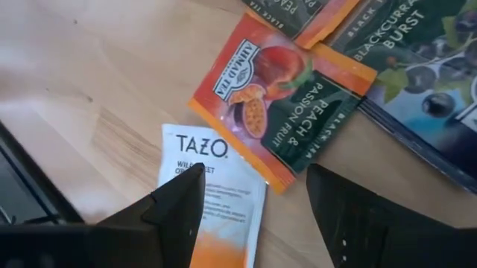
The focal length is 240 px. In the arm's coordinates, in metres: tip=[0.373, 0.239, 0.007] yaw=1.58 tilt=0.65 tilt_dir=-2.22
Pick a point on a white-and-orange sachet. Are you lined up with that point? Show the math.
White-and-orange sachet: at (216, 201)
Spot straight below the gripper: (267, 172)
Error right in the image ≈ -0.029 m
Error up in the image ≈ -0.018 m
Image right, in the arm's axes = (cos(yaw), sin(yaw)) = (cos(1.58), sin(1.58)) = (-0.009, 1.000)
Image up, in the arm's axes = (-sin(yaw), cos(yaw)) = (-1.000, -0.009)
Move = error right · image right + error up · image up = -0.029 · (-0.009, 1.000) + (-0.018) · (-1.000, -0.009) = (0.018, -0.029) m
Target = tip + move = (0.373, 0.239) + (0.018, -0.029) = (0.391, 0.210) m
Length of the move = √(0.018² + (-0.029)²) = 0.034 m
Lined up (within 0.02 m)? 0.034 ≥ 0.02, so no
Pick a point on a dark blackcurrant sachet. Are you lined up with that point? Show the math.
Dark blackcurrant sachet: at (417, 60)
Spot straight below the gripper: (267, 172)
Error right in the image ≈ 0.059 m
Error up in the image ≈ 0.045 m
Image right, in the arm's axes = (cos(yaw), sin(yaw)) = (cos(1.58), sin(1.58)) = (-0.009, 1.000)
Image up, in the arm's axes = (-sin(yaw), cos(yaw)) = (-1.000, -0.009)
Move = error right · image right + error up · image up = 0.059 · (-0.009, 1.000) + 0.045 · (-1.000, -0.009) = (-0.046, 0.059) m
Target = tip + move = (0.373, 0.239) + (-0.046, 0.059) = (0.327, 0.298) m
Length of the move = √((-0.046)² + 0.059²) = 0.075 m
Lined up (within 0.02 m)? 0.075 ≥ 0.02, so no
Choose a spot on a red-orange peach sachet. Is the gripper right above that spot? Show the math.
Red-orange peach sachet: at (279, 104)
Spot straight below the gripper: (267, 172)
Error right in the image ≈ 0.005 m
Error up in the image ≈ 0.032 m
Image right, in the arm's axes = (cos(yaw), sin(yaw)) = (cos(1.58), sin(1.58)) = (-0.009, 1.000)
Image up, in the arm's axes = (-sin(yaw), cos(yaw)) = (-1.000, -0.009)
Move = error right · image right + error up · image up = 0.005 · (-0.009, 1.000) + 0.032 · (-1.000, -0.009) = (-0.032, 0.005) m
Target = tip + move = (0.373, 0.239) + (-0.032, 0.005) = (0.341, 0.244) m
Length of the move = √((-0.032)² + 0.005²) = 0.032 m
Lined up (within 0.02 m)? 0.032 ≥ 0.02, so no
